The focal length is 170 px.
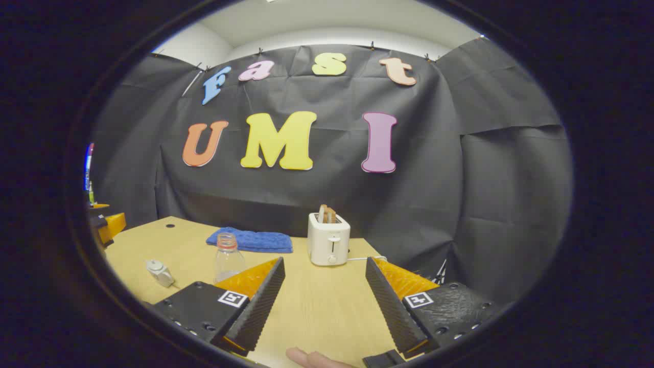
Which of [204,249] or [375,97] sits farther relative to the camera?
[375,97]

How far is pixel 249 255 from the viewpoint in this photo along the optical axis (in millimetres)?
503

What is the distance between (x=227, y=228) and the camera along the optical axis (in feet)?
2.171

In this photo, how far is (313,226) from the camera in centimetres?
50.6

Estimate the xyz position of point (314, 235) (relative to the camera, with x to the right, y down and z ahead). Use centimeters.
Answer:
(-4.6, 17.3, 50.4)

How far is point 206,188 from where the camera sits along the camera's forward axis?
0.720 metres

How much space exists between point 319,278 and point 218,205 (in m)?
0.662

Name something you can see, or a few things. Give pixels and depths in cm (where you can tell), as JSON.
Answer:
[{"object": "teapot", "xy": [160, 272]}, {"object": "white toaster", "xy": [328, 239], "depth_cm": 47.9}, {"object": "bottle", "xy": [228, 258], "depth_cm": 17.9}, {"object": "folded blue towel", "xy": [251, 240], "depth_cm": 59.0}]

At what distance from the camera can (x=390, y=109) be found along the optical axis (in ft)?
2.062

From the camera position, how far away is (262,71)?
725mm

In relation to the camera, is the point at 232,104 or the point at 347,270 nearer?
the point at 347,270

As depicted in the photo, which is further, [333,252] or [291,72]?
[291,72]

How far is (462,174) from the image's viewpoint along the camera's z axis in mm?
529

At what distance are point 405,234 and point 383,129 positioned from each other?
53.0cm

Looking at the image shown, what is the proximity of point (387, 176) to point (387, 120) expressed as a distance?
275 mm

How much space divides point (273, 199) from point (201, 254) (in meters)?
0.430

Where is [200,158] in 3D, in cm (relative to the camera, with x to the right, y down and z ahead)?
(-75.6, -19.5, 73.1)

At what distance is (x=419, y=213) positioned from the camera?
627 millimetres
